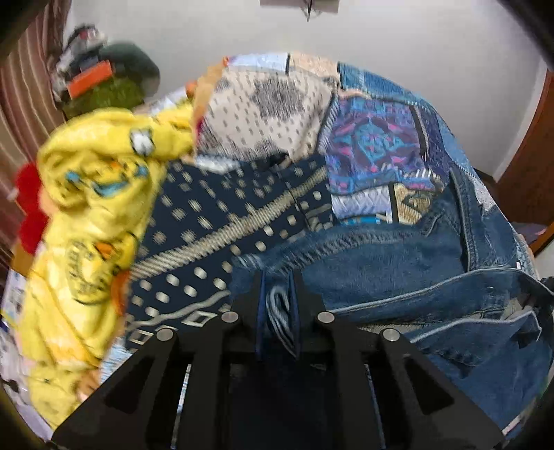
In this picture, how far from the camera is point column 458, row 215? 0.147 metres
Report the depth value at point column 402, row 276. 0.141 metres
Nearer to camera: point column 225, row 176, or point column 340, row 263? Point column 340, row 263
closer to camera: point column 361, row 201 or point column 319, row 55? Point column 361, row 201
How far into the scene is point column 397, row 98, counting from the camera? 0.368 metres
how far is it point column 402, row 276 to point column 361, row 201 0.121 metres
